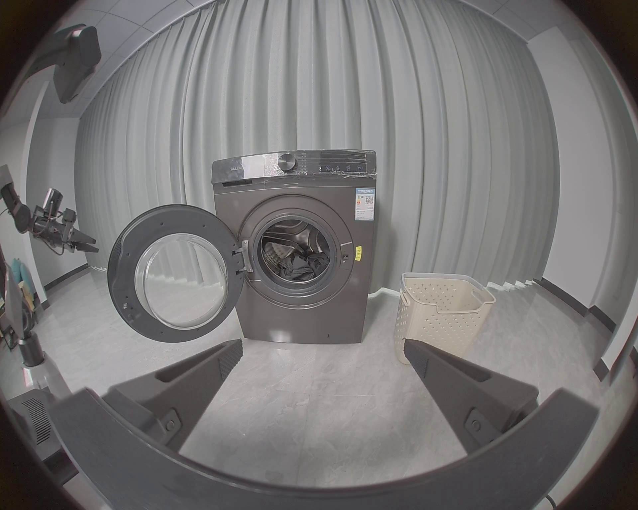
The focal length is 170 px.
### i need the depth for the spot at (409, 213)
1034mm

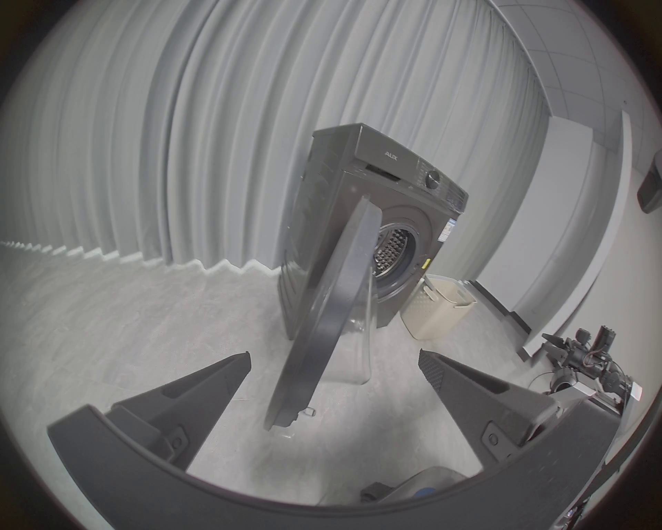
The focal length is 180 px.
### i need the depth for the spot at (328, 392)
622mm

